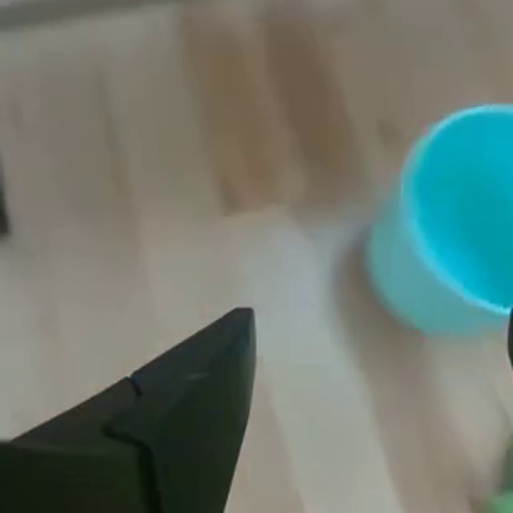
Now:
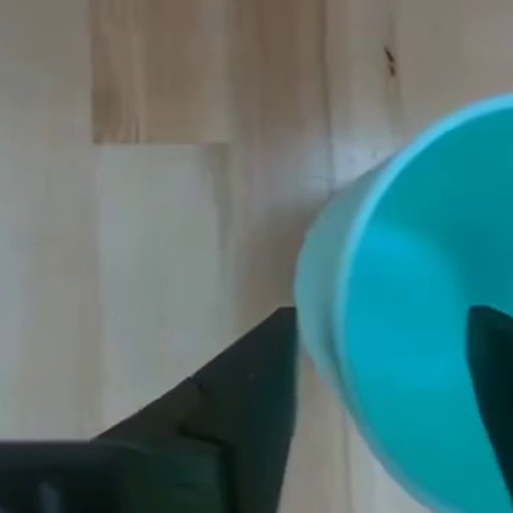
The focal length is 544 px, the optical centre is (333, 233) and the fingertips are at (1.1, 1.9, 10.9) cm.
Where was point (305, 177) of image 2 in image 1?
[353, 219]
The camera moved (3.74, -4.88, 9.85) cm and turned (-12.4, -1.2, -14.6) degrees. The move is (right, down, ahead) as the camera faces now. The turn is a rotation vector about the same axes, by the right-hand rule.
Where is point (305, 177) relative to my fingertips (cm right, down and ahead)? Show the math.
Match in image 1: (353, 219)
Lens distortion: small
Without the rotation = (353, 219) rotated by (12.4, 1.2, 14.6) degrees = (383, 107)
Disparity in x = 383 - 305 = 78 px
Pixels from centre = 383 - 333 = 50 px
Depth = (focal length * move right - pixels from centre * move ahead) / disparity = (544 * 3.74 - 50 * 9.85) / 78 = (2034.56 - 492.5) / 78 = 1542.06 / 78 = 19.8 cm
Right of the camera = (x - centre x) * depth / focal length = (305 - 333) * 19.8 / 544 = -1.0 cm
Down from the camera = (y - centre y) * depth / focal length = (177 - 233) * 19.8 / 544 = -2.0 cm
From the fingertips = (right, down, depth) - fingertips = (-1.0, -2.0, 19.8) - (1.1, 1.9, 10.9) = (-2.1, -3.9, 8.9) cm
Between the fingers? no
